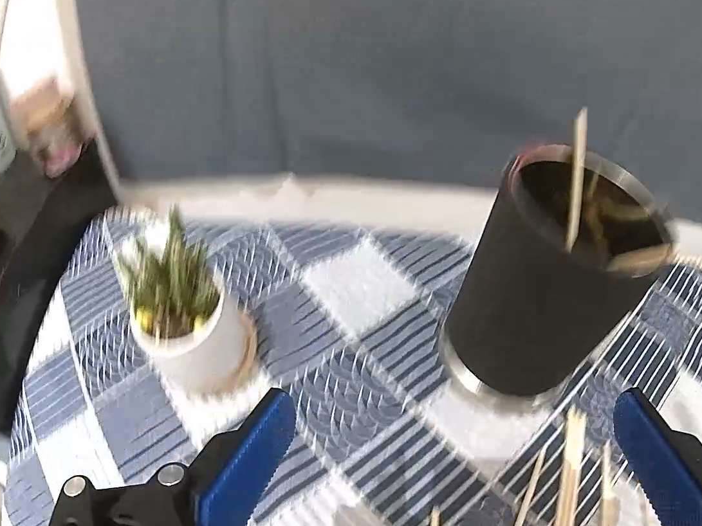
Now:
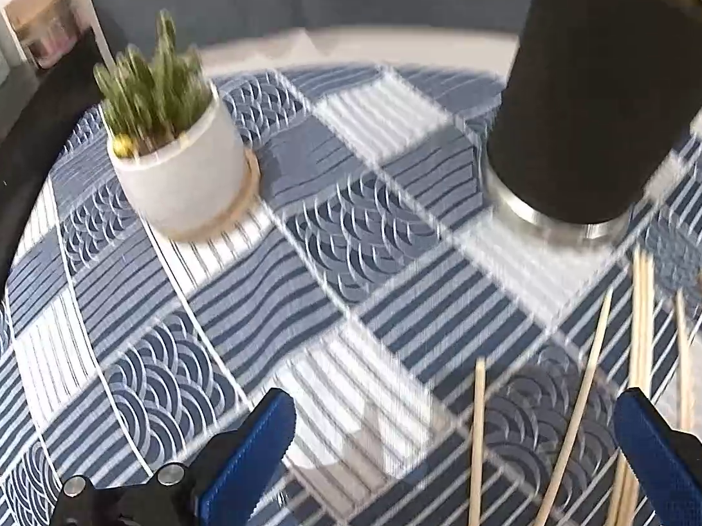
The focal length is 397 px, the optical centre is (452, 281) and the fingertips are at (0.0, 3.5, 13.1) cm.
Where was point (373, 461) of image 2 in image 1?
out of view
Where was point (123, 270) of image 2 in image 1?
[142, 408]
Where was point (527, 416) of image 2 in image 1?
out of view
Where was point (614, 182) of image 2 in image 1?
[548, 372]
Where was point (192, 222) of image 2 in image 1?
[202, 380]
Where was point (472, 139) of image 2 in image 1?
[436, 313]
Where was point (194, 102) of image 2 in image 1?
[205, 297]
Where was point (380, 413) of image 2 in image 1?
out of view
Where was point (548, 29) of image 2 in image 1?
[498, 267]
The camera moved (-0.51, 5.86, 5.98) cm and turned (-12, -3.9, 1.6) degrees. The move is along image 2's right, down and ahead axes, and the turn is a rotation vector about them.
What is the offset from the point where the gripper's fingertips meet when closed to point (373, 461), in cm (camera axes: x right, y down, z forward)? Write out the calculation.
Same point in image 1: out of view, so can't triangulate
Estimated depth ≈ 17.0 cm
Right of the camera ≈ -3.7 cm
Down from the camera ≈ 8.4 cm
From the fingertips = (right, down, depth) - fingertips = (-3.7, 8.4, 17.0) - (0.0, 3.5, 13.1) = (-3.7, 4.9, 3.9) cm
Between the fingers? no
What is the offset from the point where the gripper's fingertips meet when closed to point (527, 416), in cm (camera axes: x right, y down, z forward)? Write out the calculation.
Same point in image 1: out of view, so can't triangulate
Estimated depth ≈ 19.0 cm
Right of the camera ≈ 3.8 cm
Down from the camera ≈ 6.8 cm
From the fingertips = (right, down, depth) - fingertips = (3.8, 6.8, 19.0) - (0.0, 3.5, 13.1) = (3.8, 3.3, 5.9) cm
Between the fingers? no
